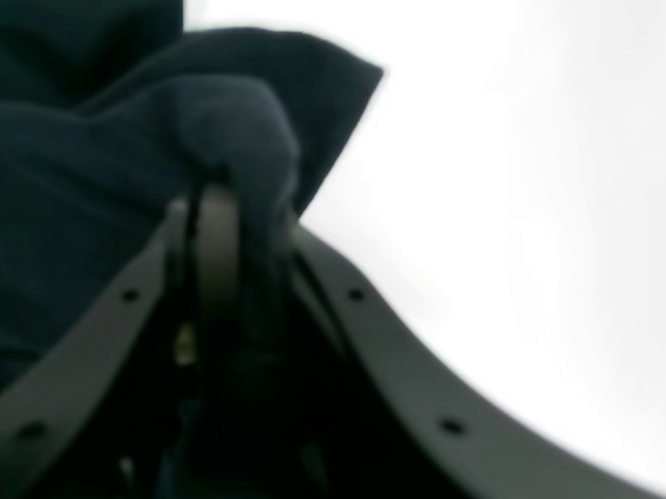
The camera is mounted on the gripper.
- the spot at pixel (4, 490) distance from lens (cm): 4.2
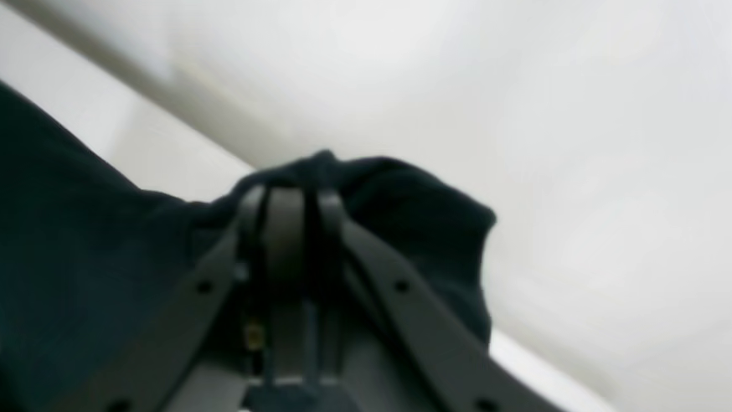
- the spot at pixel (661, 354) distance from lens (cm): 61.0
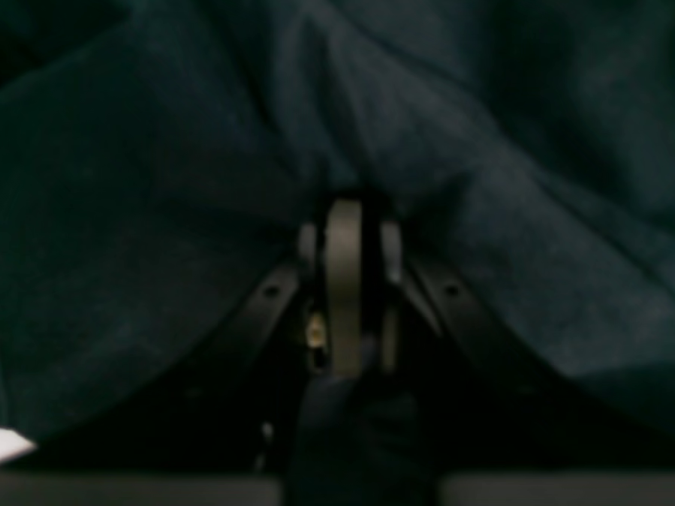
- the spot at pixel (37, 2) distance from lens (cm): 11.2
